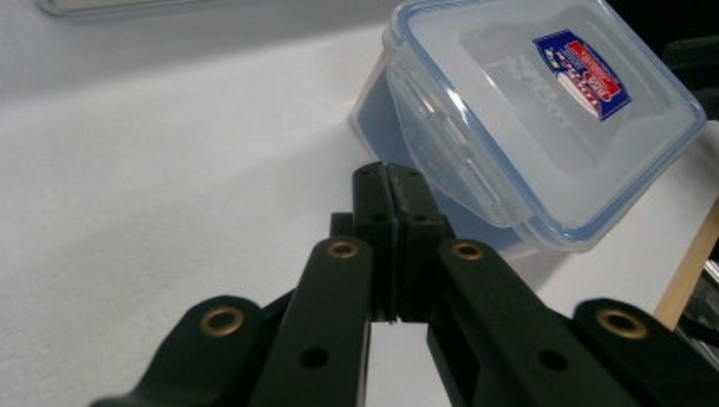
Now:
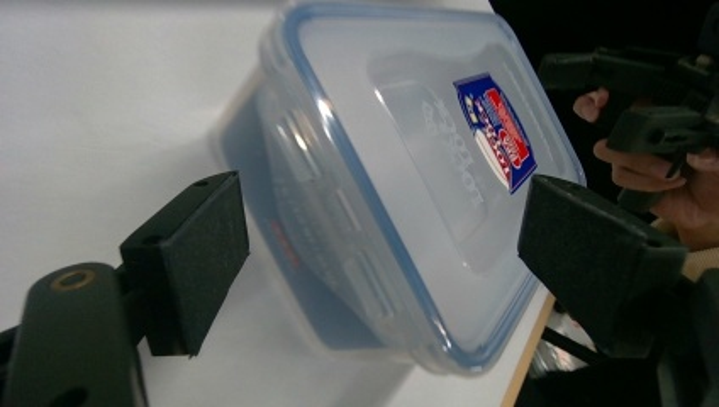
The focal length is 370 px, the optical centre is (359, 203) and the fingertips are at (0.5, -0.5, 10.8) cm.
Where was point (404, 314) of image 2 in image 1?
[507, 198]
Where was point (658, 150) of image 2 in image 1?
out of view
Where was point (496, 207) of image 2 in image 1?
[584, 130]
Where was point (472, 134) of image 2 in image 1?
[555, 76]
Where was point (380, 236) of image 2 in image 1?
[482, 145]
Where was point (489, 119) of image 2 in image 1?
[571, 64]
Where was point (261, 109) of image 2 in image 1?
[388, 78]
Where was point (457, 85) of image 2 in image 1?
[536, 42]
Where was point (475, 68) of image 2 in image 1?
[555, 27]
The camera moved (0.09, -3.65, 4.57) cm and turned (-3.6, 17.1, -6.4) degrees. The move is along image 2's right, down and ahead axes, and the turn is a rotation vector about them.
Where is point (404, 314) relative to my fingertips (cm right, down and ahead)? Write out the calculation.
In image 1: (507, 198)
Lens distortion: small
With the camera's turn undone = (507, 198) rotated by (3.6, -17.1, 6.4) degrees = (391, 185)
Disparity in y = 185 - 314 = -129 px
Pixels from centre = 185 - 203 = -18 px
Depth = (focal length * move down - pixels from centre * move ahead) / disparity = (370 * (-3.65) - (-18) * 4.57) / (-129) = (-1350.5 - (-82.26)) / (-129) = -1268.24 / (-129) = 9.8 cm
Right of the camera = (x - centre x) * depth / focal length = (404 - 359) * 9.8 / 370 = 1.2 cm
Down from the camera = (y - centre y) * depth / focal length = (314 - 203) * 9.8 / 370 = 2.9 cm
From the fingertips = (right, down, depth) - fingertips = (1.2, 2.9, 9.8) - (0.5, -0.5, 10.8) = (0.7, 3.4, -1.0) cm
Between the fingers? no
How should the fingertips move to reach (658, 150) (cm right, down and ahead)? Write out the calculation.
In image 1: out of view, so can't triangulate
Depth: about 19.9 cm
Right of the camera: about 16.3 cm
Down from the camera: about -2.9 cm
From the fingertips = (right, down, depth) - fingertips = (16.3, -2.9, 19.9) - (0.5, -0.5, 10.8) = (15.8, -2.4, 9.1) cm
Between the fingers? no
